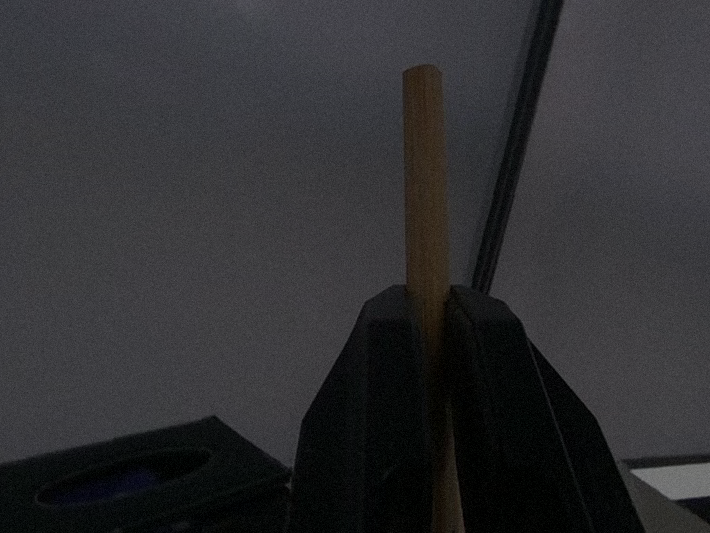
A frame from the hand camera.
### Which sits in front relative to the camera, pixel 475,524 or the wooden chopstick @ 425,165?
pixel 475,524

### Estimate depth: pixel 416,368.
0.070 m

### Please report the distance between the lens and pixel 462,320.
0.080 m

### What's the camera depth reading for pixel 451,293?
0.095 m

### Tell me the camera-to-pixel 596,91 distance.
0.749 m

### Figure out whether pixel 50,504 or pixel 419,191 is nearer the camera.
pixel 419,191

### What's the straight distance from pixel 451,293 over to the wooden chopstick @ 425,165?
0.025 m

